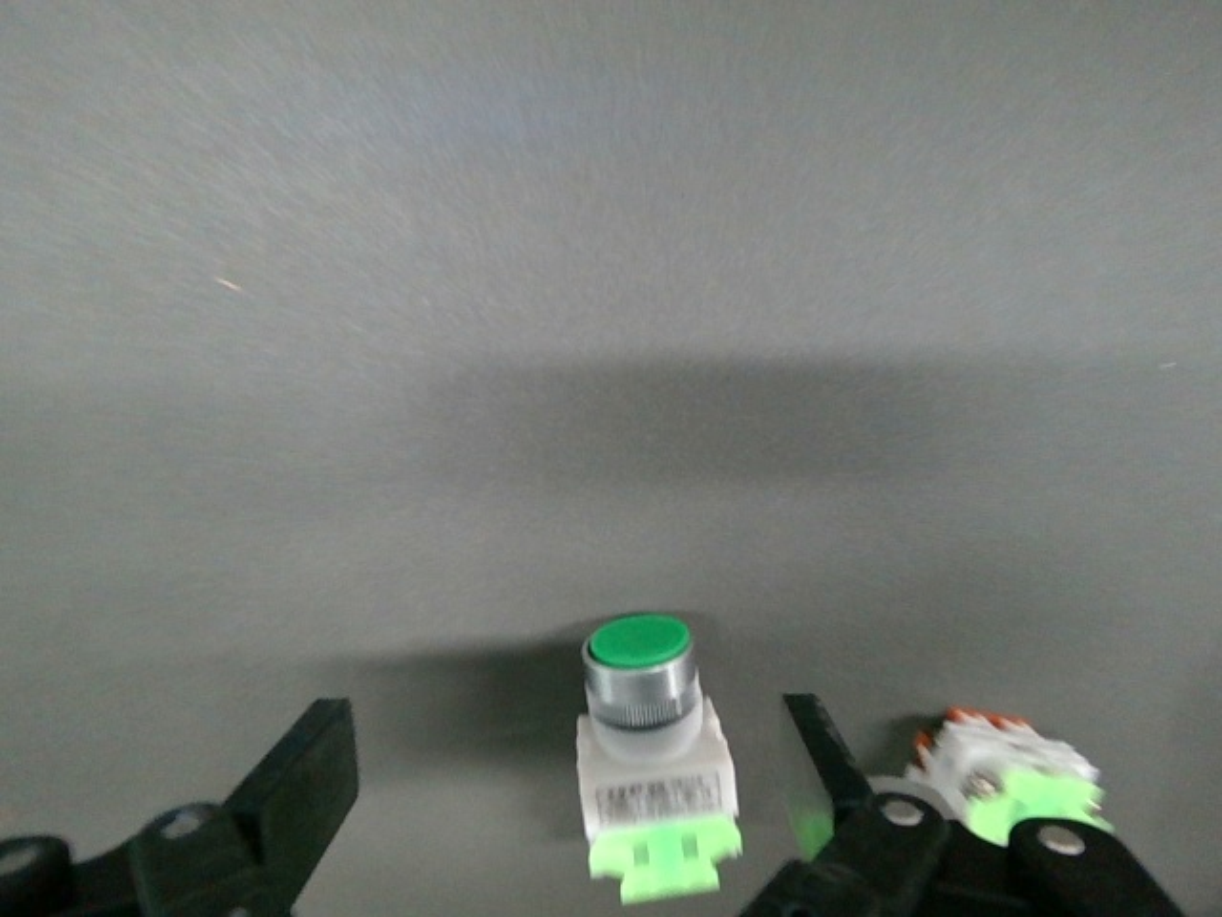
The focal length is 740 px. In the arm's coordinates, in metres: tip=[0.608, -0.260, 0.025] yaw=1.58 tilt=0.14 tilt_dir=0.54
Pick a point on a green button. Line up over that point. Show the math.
Green button: at (638, 640)
Where the gripper would land: (569, 680)
Gap right in the picture ≈ 0.017 m
Gap up in the picture ≈ 0.018 m
Picture right, in the arm's axes = (cos(yaw), sin(yaw)) = (cos(1.58), sin(1.58)) = (-0.009, 1.000)
Picture up, in the arm's axes = (-sin(yaw), cos(yaw)) = (-1.000, -0.009)
Move = gap right × picture right + gap up × picture up = 0.017 × (-0.009, 1.000) + 0.018 × (-1.000, -0.009) = (-0.018, 0.017) m
New position = tip + move = (0.608, -0.260) + (-0.018, 0.017) = (0.590, -0.243) m
Distance to move = √((-0.018)² + 0.017²) = 0.025 m
Lined up already (within 0.02 m)? 0.025 ≥ 0.02, so no
